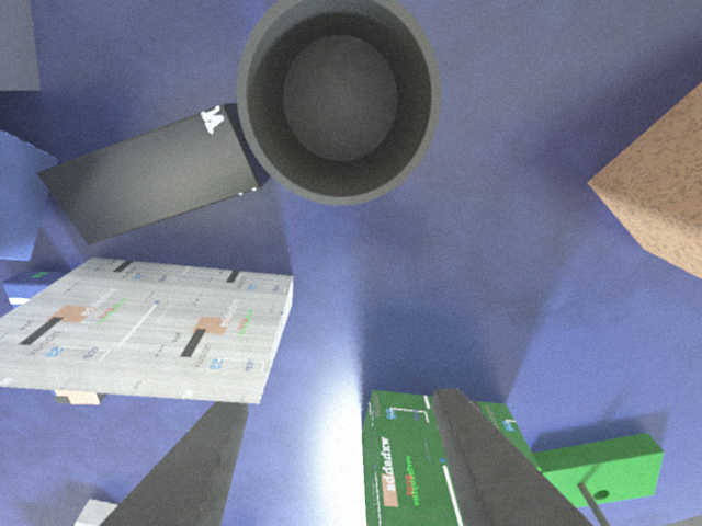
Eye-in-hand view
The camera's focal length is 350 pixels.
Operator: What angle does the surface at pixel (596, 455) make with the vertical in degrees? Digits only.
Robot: 0
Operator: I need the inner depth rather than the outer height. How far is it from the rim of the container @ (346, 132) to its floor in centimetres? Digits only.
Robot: 5.0
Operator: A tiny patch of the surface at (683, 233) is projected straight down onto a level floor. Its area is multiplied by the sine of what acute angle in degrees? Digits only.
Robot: 0
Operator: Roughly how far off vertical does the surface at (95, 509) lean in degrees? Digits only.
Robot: 0
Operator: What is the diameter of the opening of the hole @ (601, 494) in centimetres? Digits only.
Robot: 1.1
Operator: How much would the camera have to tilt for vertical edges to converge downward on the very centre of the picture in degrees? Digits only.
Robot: 26
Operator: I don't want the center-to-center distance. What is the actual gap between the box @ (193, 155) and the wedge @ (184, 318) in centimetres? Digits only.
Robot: 1.6
